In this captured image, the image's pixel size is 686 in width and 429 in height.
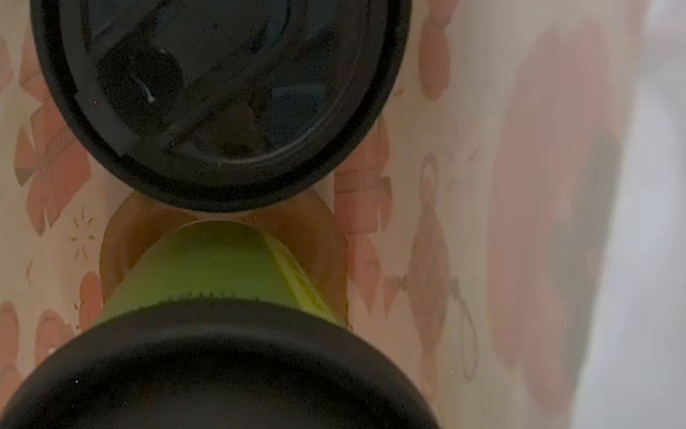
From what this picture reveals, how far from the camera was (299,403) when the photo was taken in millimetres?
81

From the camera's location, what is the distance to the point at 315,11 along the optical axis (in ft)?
0.405

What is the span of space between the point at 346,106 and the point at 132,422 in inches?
3.29

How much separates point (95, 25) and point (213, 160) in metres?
0.037

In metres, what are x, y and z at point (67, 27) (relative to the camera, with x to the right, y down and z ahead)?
(-0.059, -0.037, 0.111)

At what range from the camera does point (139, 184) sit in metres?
0.124

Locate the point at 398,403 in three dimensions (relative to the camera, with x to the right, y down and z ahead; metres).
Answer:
(0.008, 0.027, 0.089)

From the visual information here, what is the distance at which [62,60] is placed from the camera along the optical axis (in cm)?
11.5

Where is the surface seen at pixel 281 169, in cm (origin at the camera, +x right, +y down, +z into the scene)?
(-1.6, -1.0, 13.4)

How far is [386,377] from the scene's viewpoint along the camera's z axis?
0.089 metres

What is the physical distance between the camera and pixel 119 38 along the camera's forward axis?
0.112m

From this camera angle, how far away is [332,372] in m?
0.085

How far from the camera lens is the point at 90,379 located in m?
0.077

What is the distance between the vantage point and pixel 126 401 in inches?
2.95
